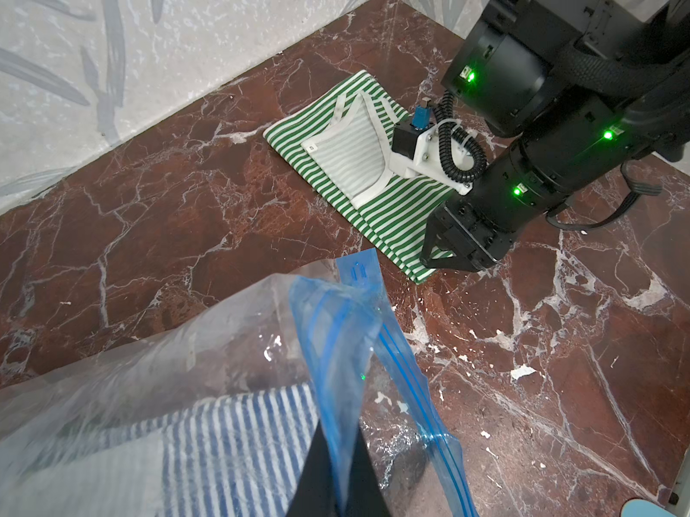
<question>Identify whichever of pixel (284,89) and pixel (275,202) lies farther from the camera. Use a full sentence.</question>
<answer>For pixel (284,89) versus pixel (275,202), the deeper object is pixel (284,89).</answer>
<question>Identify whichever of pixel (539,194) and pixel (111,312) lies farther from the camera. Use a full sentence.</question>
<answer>For pixel (539,194) versus pixel (111,312), the deeper object is pixel (111,312).</answer>
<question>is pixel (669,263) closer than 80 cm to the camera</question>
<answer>Yes.</answer>
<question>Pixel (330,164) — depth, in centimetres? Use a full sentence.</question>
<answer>Pixel (330,164) lies at roughly 39.6 cm from the camera.</answer>
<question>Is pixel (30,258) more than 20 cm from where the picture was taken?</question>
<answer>Yes.</answer>
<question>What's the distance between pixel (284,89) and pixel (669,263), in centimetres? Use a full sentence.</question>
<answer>The straight-line distance between pixel (284,89) and pixel (669,263) is 57.3 cm.</answer>
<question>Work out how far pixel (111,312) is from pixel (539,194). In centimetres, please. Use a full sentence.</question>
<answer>Pixel (111,312) and pixel (539,194) are 42.1 cm apart.</answer>
